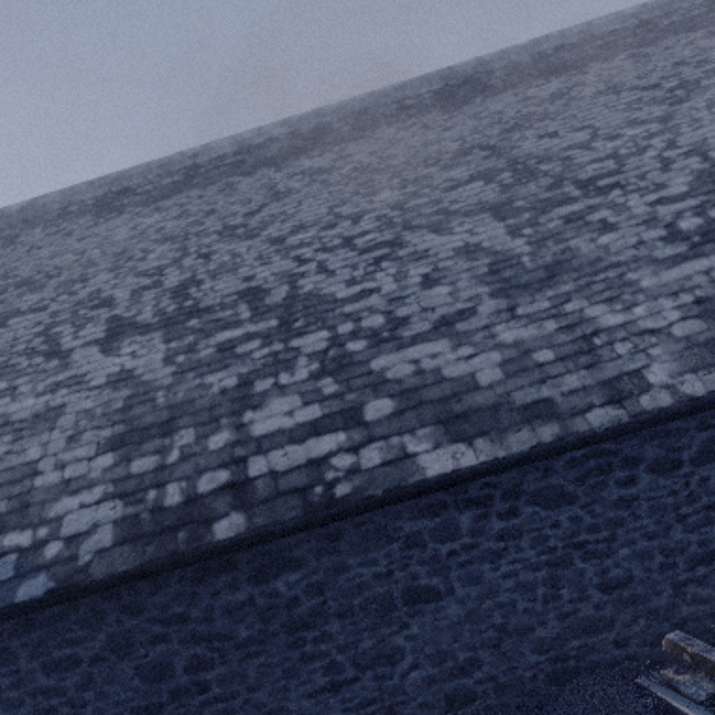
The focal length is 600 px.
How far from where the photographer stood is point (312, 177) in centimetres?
1101

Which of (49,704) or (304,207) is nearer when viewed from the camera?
(49,704)

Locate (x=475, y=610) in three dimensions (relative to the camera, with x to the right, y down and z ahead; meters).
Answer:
(1.20, 2.58, 5.75)

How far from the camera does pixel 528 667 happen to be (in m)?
5.71

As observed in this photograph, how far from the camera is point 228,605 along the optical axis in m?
5.87

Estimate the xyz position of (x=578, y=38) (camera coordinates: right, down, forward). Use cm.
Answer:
(419, -588, 1209)

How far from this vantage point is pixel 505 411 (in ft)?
19.6

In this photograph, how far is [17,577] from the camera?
599 centimetres

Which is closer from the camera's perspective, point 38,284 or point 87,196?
point 38,284

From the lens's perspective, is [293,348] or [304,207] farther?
[304,207]

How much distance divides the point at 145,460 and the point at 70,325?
3.45 metres

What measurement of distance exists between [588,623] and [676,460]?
6.15 feet

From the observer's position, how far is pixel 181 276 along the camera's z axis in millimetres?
9508

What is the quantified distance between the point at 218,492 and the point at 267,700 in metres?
2.22

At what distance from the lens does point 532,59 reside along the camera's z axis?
1206 cm

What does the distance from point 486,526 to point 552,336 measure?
2245mm

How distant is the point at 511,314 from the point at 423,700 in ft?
14.4

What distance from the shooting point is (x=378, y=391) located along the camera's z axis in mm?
6619

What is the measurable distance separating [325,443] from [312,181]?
6045 millimetres

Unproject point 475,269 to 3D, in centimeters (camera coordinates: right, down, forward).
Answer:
(153, -109, 788)

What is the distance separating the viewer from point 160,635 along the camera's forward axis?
19.3 feet

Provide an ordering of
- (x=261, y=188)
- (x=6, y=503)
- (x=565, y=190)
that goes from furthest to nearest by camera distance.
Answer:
(x=261, y=188) > (x=565, y=190) > (x=6, y=503)

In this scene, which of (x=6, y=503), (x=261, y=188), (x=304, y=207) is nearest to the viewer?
(x=6, y=503)
